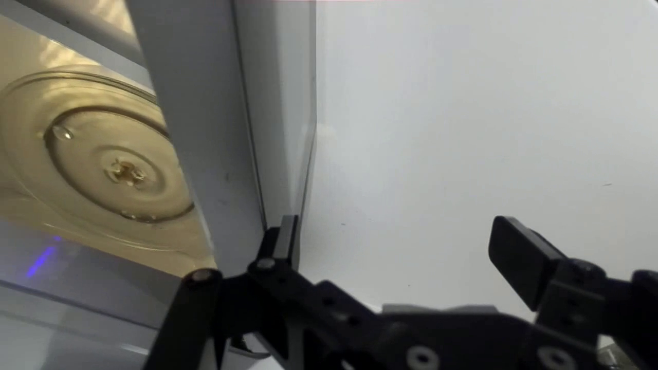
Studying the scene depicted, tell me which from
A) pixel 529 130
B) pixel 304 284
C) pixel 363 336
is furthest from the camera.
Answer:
pixel 529 130

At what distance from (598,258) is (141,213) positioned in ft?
2.252

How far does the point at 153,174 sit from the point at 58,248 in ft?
0.686

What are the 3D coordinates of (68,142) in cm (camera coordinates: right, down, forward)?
(-28.7, -4.8, 39.5)

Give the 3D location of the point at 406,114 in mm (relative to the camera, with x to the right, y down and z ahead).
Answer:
(94, -79, 397)

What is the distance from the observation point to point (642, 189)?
452 millimetres

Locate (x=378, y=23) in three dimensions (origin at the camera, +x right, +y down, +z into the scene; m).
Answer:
(0.052, -0.152, 0.332)

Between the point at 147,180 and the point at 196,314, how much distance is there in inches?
15.29

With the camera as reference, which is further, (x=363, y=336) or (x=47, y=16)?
(x=47, y=16)

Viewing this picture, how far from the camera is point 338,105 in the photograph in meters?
0.395

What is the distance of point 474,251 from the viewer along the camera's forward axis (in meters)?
0.560

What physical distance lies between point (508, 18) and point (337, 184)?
26.4cm

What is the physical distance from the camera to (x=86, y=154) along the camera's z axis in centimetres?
40.6

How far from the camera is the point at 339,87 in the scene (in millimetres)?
380

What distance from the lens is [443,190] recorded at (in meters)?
0.472

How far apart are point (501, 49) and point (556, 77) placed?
0.226 feet

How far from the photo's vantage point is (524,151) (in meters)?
0.422

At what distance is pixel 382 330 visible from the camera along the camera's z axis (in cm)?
8.0

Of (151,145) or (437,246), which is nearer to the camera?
(151,145)

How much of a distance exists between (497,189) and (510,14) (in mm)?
227

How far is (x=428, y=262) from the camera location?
588 millimetres

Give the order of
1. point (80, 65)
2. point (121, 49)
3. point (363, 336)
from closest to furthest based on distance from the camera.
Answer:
point (363, 336) < point (80, 65) < point (121, 49)

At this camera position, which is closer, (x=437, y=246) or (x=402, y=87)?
(x=402, y=87)
